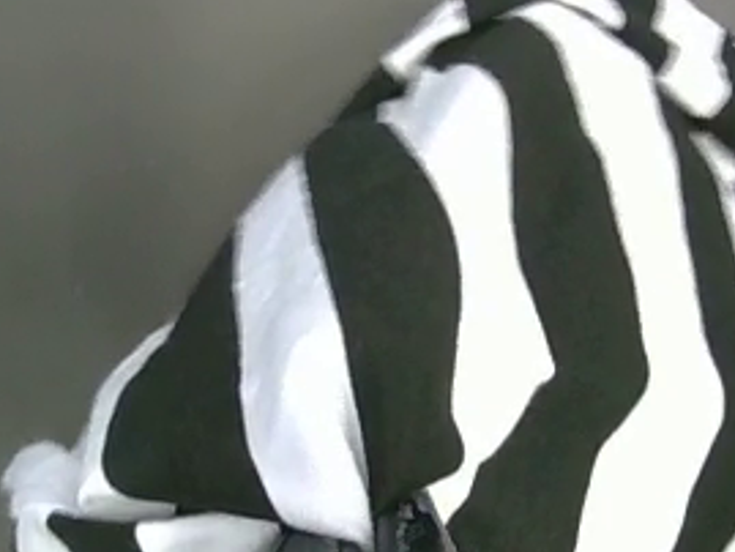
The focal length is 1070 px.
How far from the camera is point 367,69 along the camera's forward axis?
1.055 ft

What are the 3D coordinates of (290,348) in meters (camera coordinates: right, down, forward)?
(-0.010, 0.010, 0.138)

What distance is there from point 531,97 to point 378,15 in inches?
5.61

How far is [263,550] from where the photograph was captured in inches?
5.19

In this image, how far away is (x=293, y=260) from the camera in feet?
0.50

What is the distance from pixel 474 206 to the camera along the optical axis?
0.17 metres

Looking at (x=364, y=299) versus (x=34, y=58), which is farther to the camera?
(x=34, y=58)

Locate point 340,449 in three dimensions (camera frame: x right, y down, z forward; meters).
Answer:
(-0.003, 0.021, 0.130)

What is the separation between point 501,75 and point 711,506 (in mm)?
89

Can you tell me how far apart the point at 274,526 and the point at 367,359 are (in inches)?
0.96

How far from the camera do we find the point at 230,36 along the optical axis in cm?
31.5

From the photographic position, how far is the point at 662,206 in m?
0.20

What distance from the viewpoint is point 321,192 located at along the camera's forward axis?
16.2cm

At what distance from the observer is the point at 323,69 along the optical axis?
319mm

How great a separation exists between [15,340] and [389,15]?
0.14 metres

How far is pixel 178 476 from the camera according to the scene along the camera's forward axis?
139 mm

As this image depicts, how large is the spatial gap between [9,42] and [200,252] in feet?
0.26

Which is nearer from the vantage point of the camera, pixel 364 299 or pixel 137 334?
pixel 364 299

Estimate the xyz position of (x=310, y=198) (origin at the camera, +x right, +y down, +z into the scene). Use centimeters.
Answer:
(-0.9, -1.1, 16.1)

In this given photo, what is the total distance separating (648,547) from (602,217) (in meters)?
0.06
